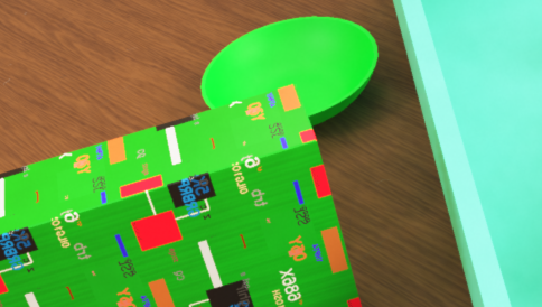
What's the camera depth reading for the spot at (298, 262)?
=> roughly 762 millimetres
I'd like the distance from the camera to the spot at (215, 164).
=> roughly 718 millimetres
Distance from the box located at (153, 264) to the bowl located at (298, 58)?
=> roughly 359 millimetres
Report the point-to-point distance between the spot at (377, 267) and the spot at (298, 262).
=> roughly 115 millimetres
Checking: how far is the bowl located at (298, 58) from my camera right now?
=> roughly 1062 millimetres
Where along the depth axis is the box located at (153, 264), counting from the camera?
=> roughly 744 millimetres
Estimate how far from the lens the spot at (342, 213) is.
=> roughly 914 millimetres
